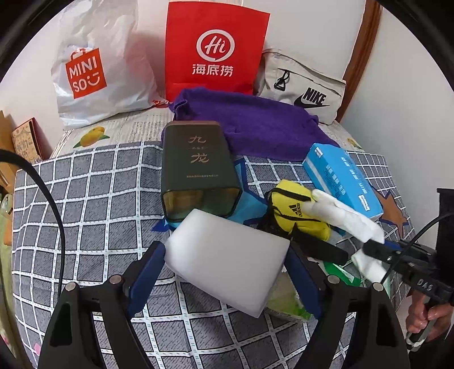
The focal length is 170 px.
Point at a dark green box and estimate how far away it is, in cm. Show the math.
Pixel: (199, 177)
Edges: (161, 172), (233, 165)
Apparent size = √((233 - 161)² + (172 - 165)²) = 72 px
Physical size ≈ 7.5 cm
Distance = focal length × physical size / apparent size = 170 × 7.5 / 72 = 17.7 cm
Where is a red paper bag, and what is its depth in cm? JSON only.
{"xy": [207, 51], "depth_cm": 29.2}
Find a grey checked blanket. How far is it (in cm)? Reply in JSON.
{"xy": [104, 190], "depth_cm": 20.1}
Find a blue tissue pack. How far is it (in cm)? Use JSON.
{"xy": [333, 173], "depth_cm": 22.9}
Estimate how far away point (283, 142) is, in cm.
27.4
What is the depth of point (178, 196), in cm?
16.1
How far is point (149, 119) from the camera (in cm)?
32.2
